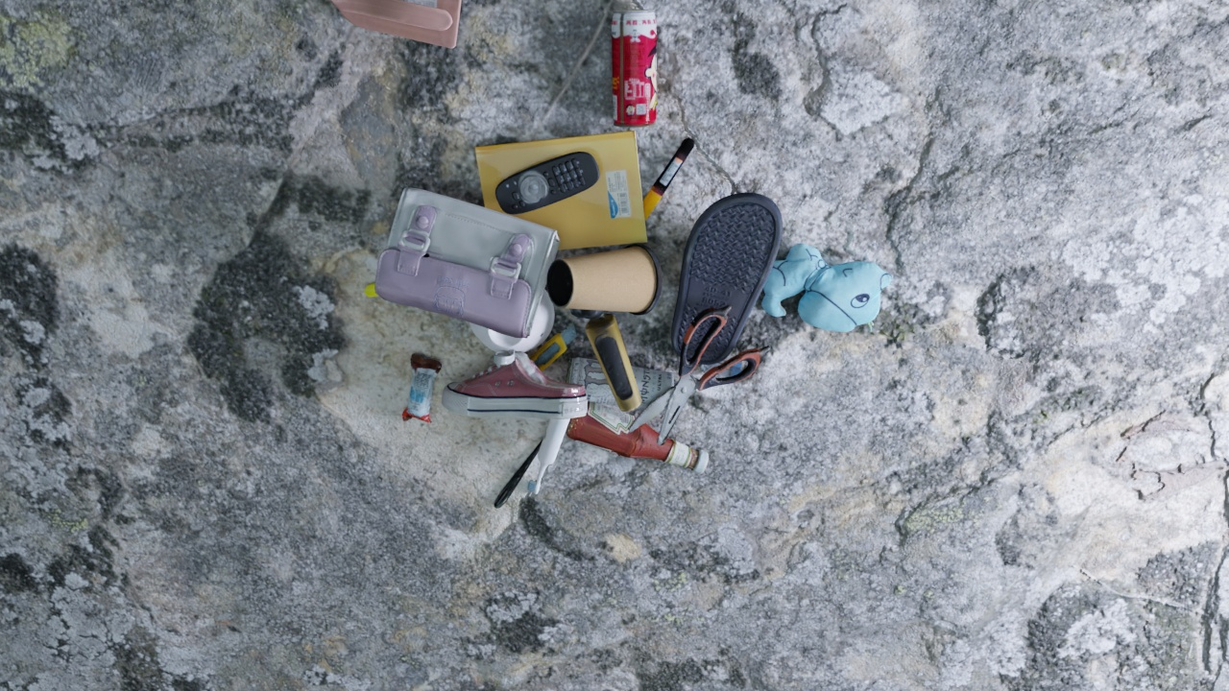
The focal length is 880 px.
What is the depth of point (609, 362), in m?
1.13
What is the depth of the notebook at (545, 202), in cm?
112.7
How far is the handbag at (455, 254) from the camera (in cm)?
109.9
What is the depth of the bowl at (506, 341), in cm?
117.4
